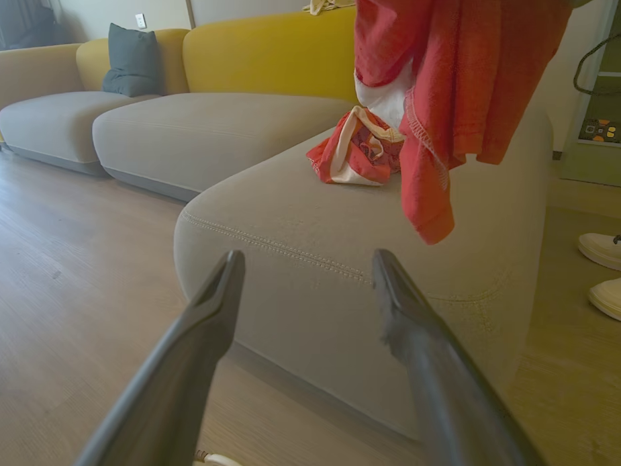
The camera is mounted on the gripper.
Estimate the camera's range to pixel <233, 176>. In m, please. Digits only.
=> 0.629
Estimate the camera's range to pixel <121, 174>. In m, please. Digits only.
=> 1.468
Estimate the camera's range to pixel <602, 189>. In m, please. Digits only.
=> 1.257
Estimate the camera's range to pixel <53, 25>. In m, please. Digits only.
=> 2.535
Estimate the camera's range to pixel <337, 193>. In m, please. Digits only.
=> 0.513
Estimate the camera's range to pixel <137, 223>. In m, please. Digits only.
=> 1.272
